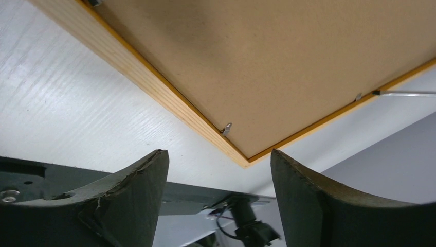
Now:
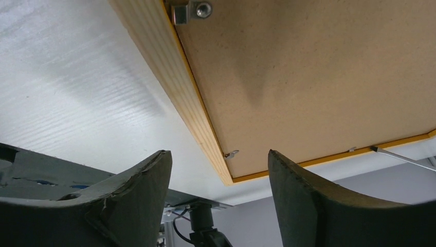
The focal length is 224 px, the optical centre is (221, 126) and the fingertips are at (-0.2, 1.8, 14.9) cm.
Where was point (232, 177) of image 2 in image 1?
[245, 156]
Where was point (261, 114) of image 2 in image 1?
[226, 76]
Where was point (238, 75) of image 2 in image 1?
[177, 41]
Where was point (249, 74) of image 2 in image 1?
[185, 37]
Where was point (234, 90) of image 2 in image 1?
[183, 56]
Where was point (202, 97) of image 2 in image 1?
[158, 70]
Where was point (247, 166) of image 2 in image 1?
[253, 140]
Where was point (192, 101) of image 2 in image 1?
[145, 74]
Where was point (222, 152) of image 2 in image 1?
[215, 128]
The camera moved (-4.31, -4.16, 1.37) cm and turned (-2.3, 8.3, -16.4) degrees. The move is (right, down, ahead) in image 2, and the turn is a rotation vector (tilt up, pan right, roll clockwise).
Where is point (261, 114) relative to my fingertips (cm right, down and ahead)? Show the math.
Match in image 1: (226, 76)
Lens distortion: small
With the camera's turn undone = (226, 76) rotated by (2.3, -8.3, 16.4) degrees = (209, 65)
Disparity in x = 209 - 261 = -52 px
Pixels from centre = 209 - 221 = -12 px
Depth = (focal length · move right - pixels from centre · move ahead) / disparity = (224 · (-4.31) - (-12) · 1.37) / (-52) = (-965.44 - (-16.44)) / (-52) = -949 / (-52) = 18.2 cm
Right of the camera = (x - centre x) · depth / focal length = (261 - 221) · 18.2 / 224 = 3.2 cm
Down from the camera = (y - centre y) · depth / focal length = (114 - 126) · 18.2 / 224 = -1.0 cm
Offset = (right, down, depth) - fingertips = (3.2, -1.0, 18.2) - (-0.2, 1.8, 14.9) = (3.4, -2.8, 3.3) cm
Between the fingers? no
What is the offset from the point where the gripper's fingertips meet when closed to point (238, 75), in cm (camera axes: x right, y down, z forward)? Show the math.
Match in image 1: (177, 41)
Lens distortion: small
With the camera's turn undone = (177, 41) rotated by (2.3, -8.3, 16.4) degrees = (170, 13)
Disparity in x = 170 - 238 = -68 px
Pixels from centre = 170 - 221 = -51 px
Depth = (focal length · move right - pixels from centre · move ahead) / disparity = (224 · (-4.31) - (-51) · 1.37) / (-68) = (-965.44 - (-69.87)) / (-68) = -895.57 / (-68) = 13.2 cm
Right of the camera = (x - centre x) · depth / focal length = (238 - 221) · 13.2 / 224 = 1.0 cm
Down from the camera = (y - centre y) · depth / focal length = (75 - 126) · 13.2 / 224 = -3.0 cm
Offset = (right, down, depth) - fingertips = (1.0, -3.0, 13.2) - (-0.2, 1.8, 14.9) = (1.2, -4.8, -1.7) cm
Between the fingers? no
